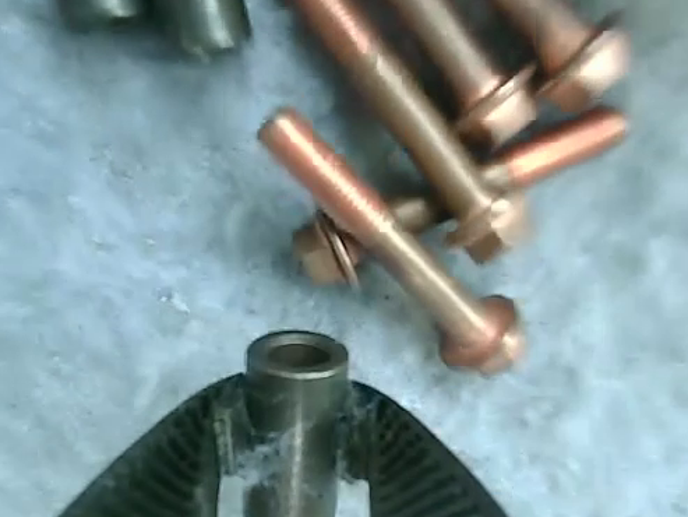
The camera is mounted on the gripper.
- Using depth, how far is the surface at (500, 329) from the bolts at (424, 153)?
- approx. 0.042 meters
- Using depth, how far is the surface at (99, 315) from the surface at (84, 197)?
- approx. 0.028 meters
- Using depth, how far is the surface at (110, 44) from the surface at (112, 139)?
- approx. 0.020 meters
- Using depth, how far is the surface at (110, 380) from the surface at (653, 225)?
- approx. 0.133 meters
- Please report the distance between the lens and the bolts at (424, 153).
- approx. 0.126 meters
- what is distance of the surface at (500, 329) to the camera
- approx. 0.137 meters
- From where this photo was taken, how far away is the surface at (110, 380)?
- approx. 0.152 meters
